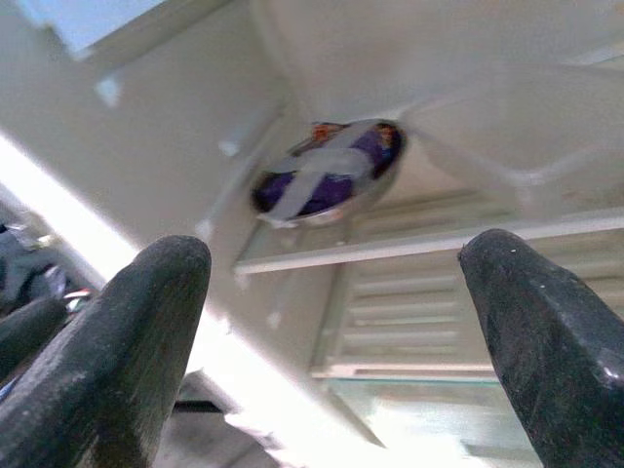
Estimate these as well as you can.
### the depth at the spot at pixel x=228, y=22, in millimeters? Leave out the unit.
418

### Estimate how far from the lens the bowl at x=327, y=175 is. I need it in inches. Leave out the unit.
13.3

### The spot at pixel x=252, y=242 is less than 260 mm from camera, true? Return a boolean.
False

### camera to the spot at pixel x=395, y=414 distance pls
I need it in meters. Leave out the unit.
0.462

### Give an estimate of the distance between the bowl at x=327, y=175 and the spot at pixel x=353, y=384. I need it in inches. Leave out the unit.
9.1

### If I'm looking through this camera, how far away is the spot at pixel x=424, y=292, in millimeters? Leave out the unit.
435

